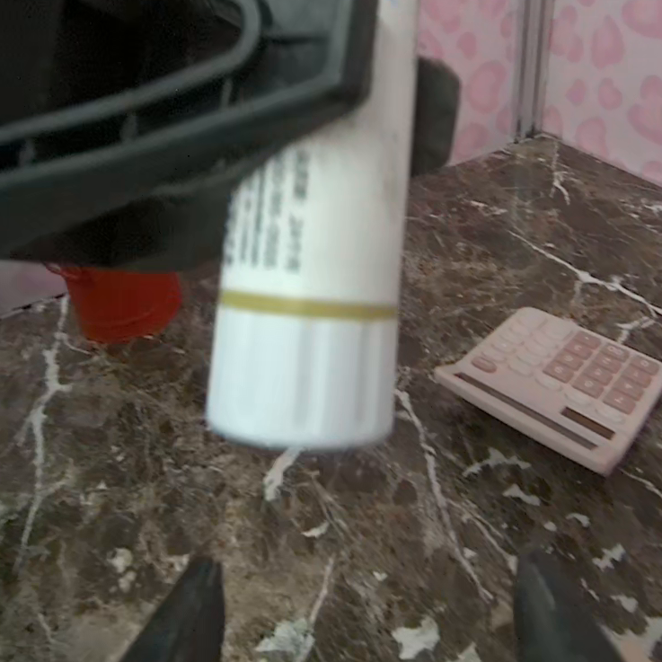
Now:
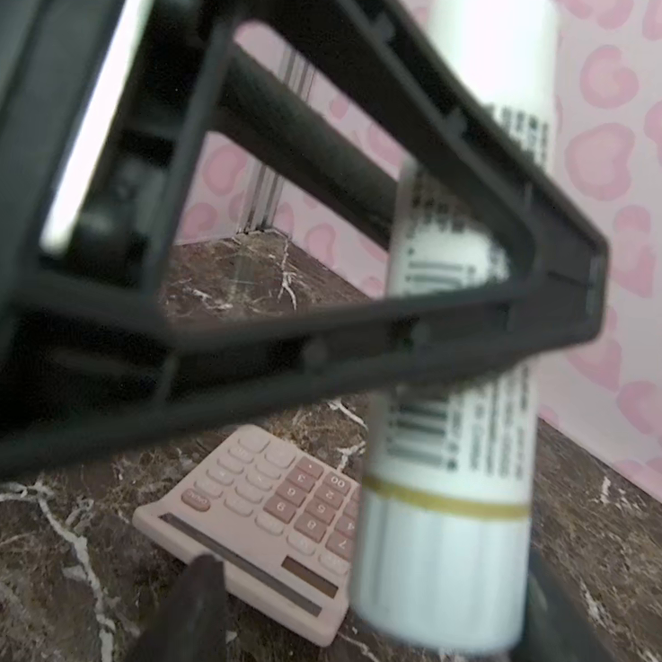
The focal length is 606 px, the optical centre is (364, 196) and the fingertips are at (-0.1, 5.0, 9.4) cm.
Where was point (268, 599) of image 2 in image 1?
[553, 438]
